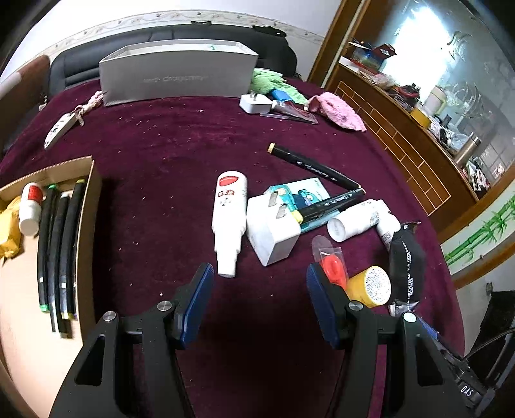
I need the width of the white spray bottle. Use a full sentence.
Measured across, the white spray bottle comes to 3.0 centimeters.
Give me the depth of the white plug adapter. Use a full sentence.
From the viewpoint of this photo, the white plug adapter is 13.7 centimeters away.
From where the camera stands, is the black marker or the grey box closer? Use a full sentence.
Between the grey box and the black marker, the nearer to the camera turns out to be the black marker.
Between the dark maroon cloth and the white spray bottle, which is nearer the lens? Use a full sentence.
Of the white spray bottle and the dark maroon cloth, the lower depth value goes to the white spray bottle.
